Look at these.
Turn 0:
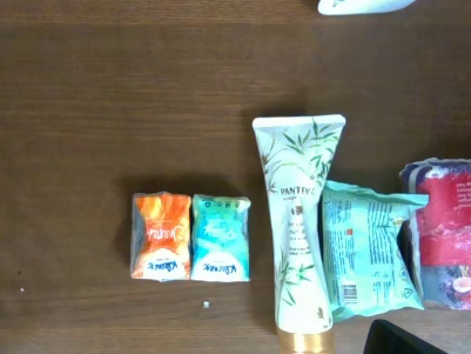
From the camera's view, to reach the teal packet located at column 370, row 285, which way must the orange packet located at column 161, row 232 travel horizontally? right
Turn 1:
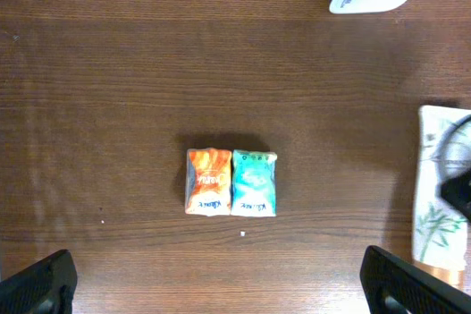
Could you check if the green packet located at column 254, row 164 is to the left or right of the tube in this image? left
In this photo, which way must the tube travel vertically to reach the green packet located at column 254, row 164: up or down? up
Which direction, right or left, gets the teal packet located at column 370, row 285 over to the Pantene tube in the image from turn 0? left
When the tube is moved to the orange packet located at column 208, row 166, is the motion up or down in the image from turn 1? up
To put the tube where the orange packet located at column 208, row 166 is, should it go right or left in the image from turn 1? left
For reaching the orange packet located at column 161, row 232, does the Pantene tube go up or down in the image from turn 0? down
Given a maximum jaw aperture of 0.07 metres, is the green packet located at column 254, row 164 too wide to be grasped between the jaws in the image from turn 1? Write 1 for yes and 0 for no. 0
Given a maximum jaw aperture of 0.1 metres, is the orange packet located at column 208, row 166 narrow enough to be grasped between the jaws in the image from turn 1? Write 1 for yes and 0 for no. 1
